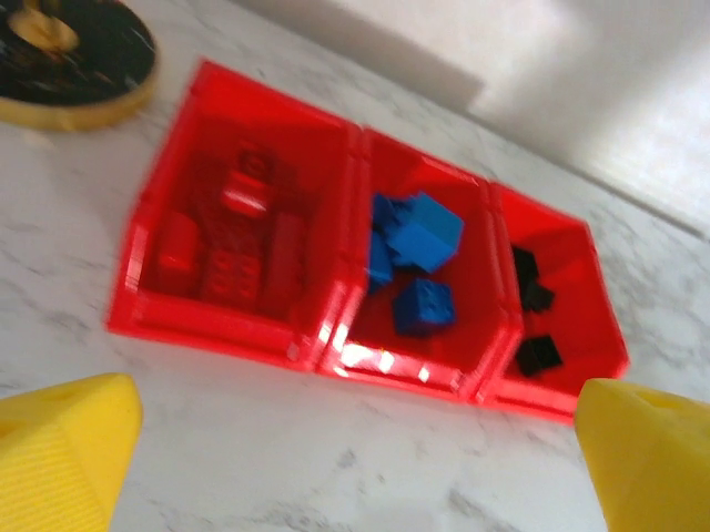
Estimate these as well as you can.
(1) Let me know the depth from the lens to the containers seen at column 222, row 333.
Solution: 25.1 cm or so.
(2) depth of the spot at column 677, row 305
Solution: Its depth is about 57.0 cm.
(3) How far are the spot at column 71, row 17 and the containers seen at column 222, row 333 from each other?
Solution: ~28.4 cm
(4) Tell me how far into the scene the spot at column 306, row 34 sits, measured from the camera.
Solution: The camera is 50.6 cm from the spot at column 306, row 34.
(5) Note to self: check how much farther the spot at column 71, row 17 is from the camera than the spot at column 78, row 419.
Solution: Roughly 25.8 cm.
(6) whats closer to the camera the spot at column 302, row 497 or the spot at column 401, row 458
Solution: The spot at column 302, row 497 is nearer the lens.
